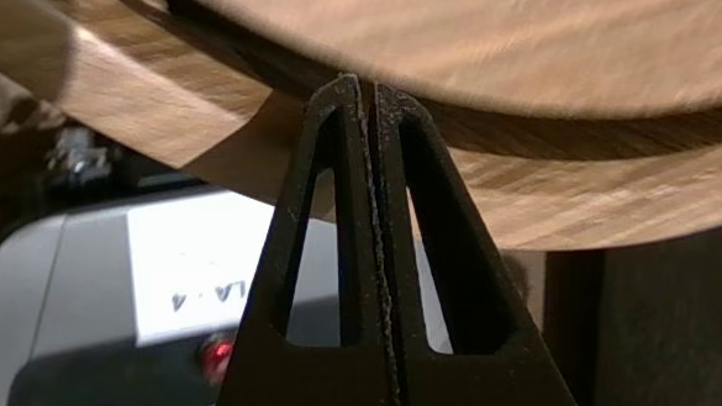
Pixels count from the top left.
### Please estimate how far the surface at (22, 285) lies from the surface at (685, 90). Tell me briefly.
Somewhere around 42.0 centimetres.

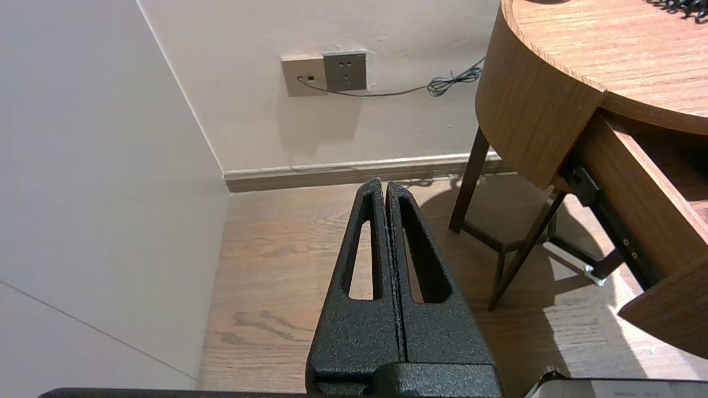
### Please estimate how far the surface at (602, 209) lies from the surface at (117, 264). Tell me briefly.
Somewhere around 62.5 centimetres.

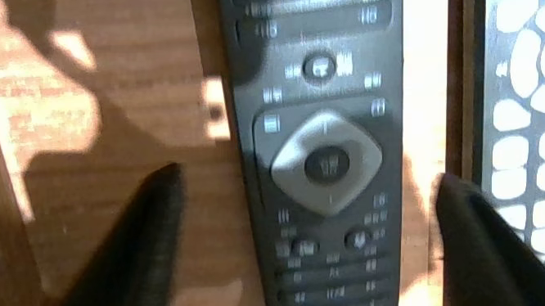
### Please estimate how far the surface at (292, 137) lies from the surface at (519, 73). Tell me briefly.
Somewhere around 6.7 centimetres.

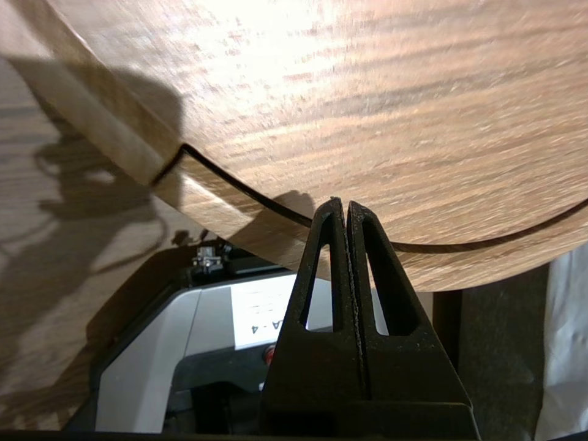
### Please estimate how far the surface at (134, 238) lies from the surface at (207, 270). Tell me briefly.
Somewhere around 22.5 centimetres.

